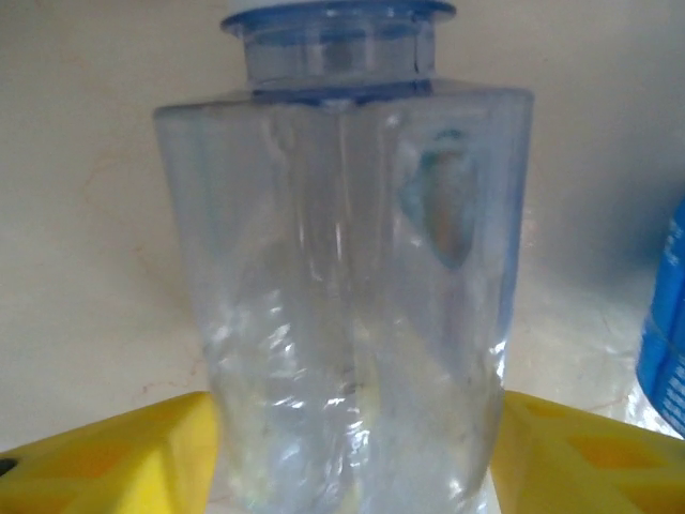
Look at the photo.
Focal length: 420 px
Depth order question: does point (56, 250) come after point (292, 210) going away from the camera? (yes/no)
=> Yes.
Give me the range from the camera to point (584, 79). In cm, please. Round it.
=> 9
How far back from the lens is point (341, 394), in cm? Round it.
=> 9
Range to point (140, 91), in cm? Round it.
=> 9
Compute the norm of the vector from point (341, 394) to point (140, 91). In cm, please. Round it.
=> 8
